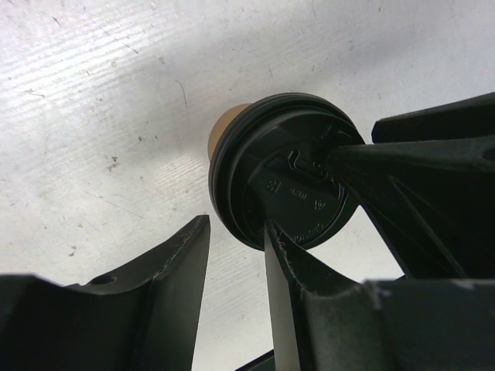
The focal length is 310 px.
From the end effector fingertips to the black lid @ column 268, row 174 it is 0.029 m.
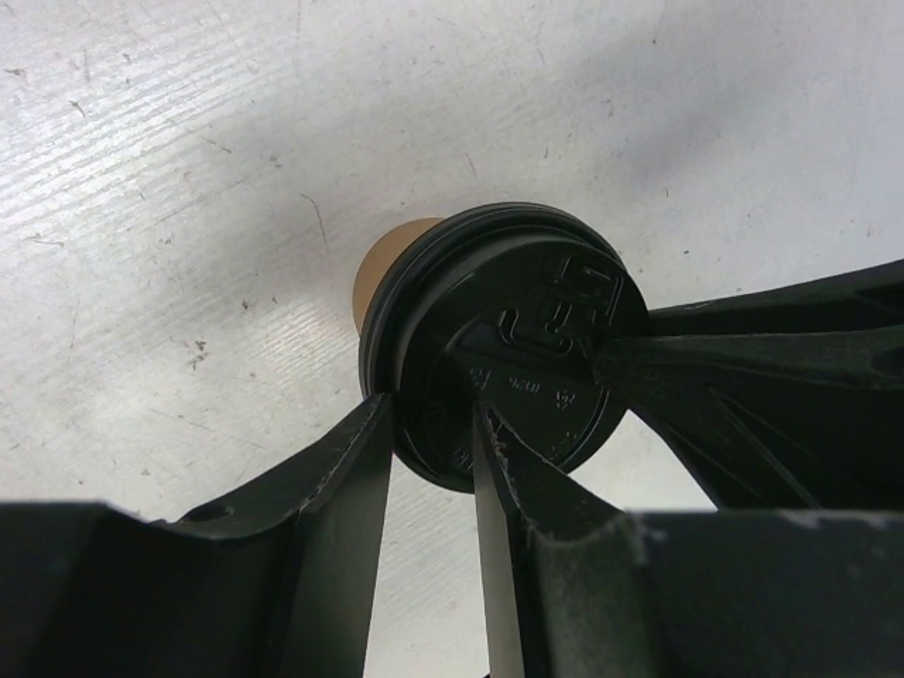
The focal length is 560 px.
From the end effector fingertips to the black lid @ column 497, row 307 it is 0.033 m.
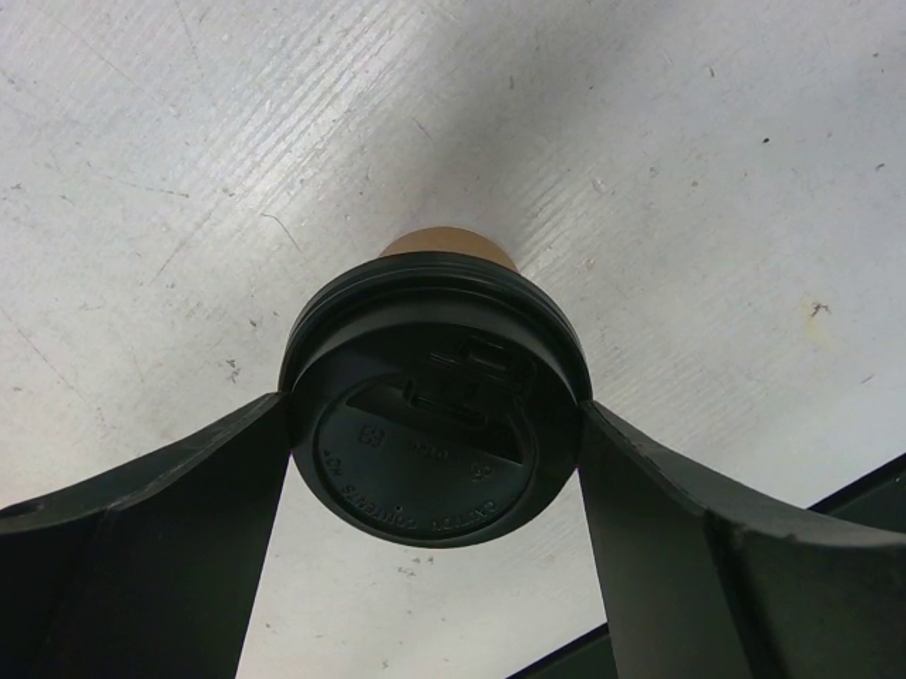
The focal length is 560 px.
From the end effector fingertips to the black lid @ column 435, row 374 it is 0.018 m.
